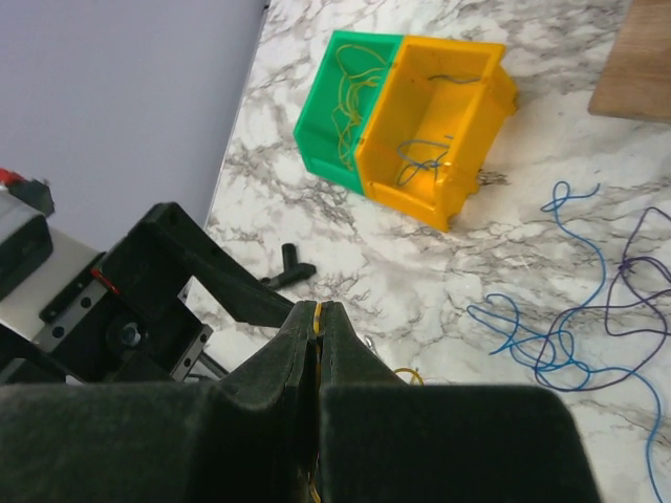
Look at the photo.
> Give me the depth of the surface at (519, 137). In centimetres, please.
42.8 centimetres from the camera.
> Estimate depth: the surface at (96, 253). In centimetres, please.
Its depth is about 23.8 centimetres.
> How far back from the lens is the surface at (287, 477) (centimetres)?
6.5 centimetres from the camera.
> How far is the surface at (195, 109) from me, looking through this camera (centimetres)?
79.2 centimetres from the camera.
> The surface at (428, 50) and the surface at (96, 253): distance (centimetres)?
Best guess: 37.3 centimetres.
